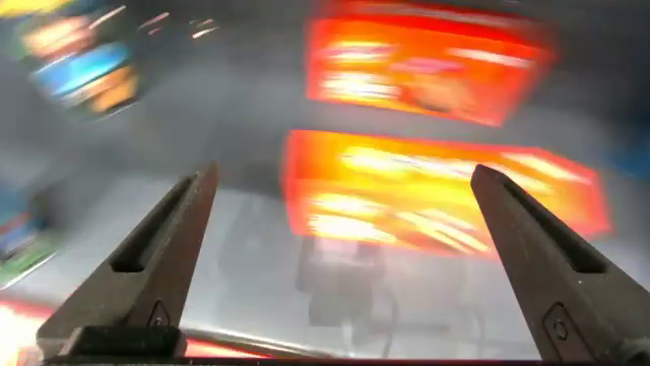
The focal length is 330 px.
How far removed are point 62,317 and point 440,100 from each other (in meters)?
0.391

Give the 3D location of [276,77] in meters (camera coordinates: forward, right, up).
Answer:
(0.411, -0.058, 0.133)

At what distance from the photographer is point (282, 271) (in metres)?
0.294

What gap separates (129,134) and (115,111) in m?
0.045

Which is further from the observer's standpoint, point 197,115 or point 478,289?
point 197,115

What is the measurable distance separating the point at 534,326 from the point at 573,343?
0.014m

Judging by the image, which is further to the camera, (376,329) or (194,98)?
(194,98)

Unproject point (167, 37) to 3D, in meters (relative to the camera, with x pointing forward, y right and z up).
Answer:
(0.372, -0.177, 0.167)

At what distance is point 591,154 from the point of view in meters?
0.366

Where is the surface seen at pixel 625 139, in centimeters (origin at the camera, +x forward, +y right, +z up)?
(36.3, 33.6, 5.0)

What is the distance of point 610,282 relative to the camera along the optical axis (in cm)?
7.4

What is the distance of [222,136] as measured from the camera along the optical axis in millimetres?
374

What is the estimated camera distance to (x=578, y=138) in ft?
1.239

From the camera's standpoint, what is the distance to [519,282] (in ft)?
0.308

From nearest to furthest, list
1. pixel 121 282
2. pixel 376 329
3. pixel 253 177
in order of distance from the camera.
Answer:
pixel 121 282
pixel 376 329
pixel 253 177

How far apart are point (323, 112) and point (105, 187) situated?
0.248 metres

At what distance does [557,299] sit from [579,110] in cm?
41.5

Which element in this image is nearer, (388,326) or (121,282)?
(121,282)

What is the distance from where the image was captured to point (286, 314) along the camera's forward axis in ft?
0.900

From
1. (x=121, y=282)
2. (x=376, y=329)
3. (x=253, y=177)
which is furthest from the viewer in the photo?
(x=253, y=177)

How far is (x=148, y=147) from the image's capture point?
365 millimetres

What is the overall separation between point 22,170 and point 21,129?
0.211ft

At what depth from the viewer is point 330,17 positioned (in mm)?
342
